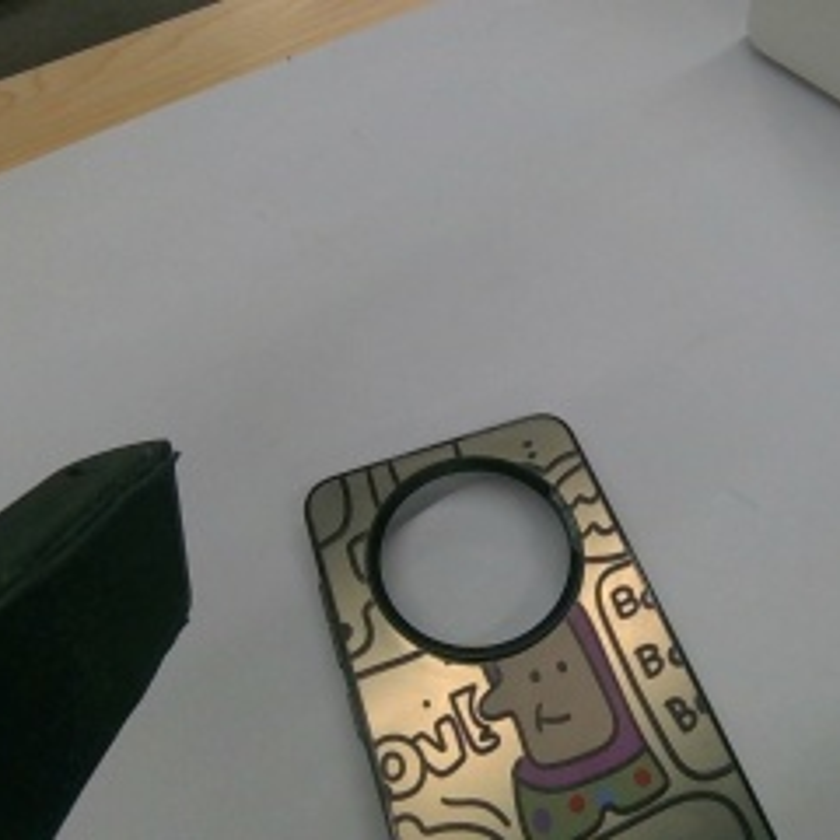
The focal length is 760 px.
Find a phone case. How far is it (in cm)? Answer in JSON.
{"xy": [519, 670], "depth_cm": 18.5}
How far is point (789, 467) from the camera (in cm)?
22.4
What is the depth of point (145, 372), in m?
0.243
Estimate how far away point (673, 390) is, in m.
0.239
